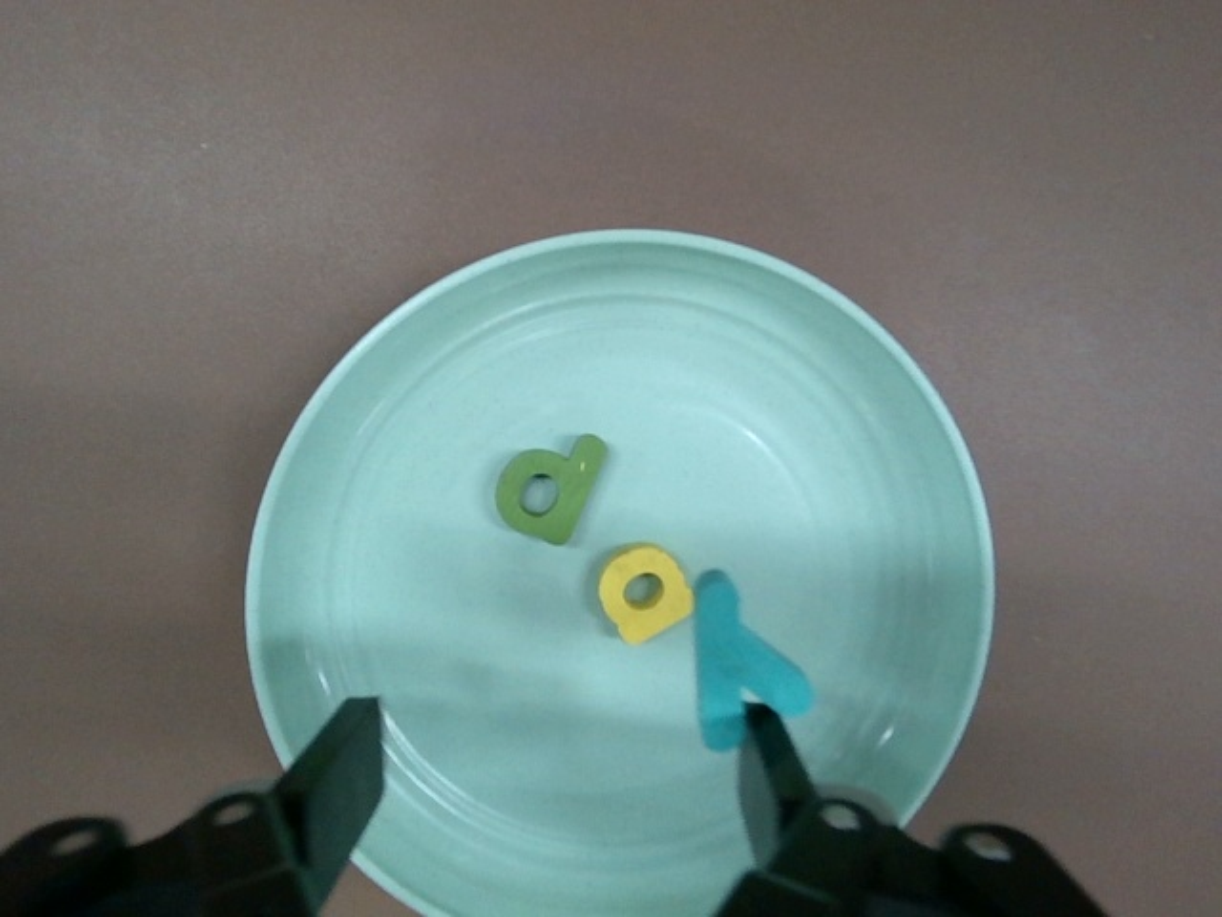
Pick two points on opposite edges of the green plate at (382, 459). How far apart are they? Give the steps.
Physical size ~ 20.0 cm
Edges: (247, 574), (993, 574)
Size in pixels = 993 - 247 = 746 px
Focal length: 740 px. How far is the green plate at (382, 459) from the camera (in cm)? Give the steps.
Depth = focal length * physical size / size in pixels = 740 * 20.0 / 746 = 19.8 cm
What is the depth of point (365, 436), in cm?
19.7
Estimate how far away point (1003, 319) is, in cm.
22.4
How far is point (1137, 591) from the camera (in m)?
0.237
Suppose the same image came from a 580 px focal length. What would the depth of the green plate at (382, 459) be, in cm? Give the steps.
Depth = focal length * physical size / size in pixels = 580 * 20.0 / 746 = 15.5 cm
